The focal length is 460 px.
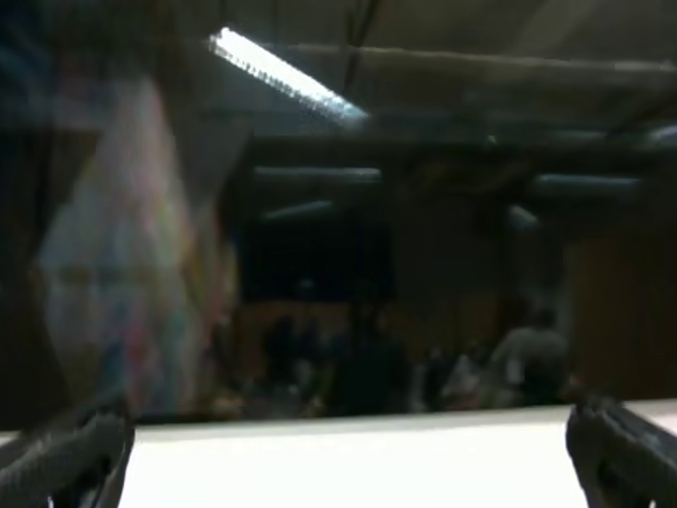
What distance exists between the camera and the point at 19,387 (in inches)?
25.39

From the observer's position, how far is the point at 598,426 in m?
0.08

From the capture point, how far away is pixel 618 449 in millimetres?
78

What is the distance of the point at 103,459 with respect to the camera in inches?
3.49

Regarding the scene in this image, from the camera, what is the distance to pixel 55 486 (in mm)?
75

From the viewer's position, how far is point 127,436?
0.10m
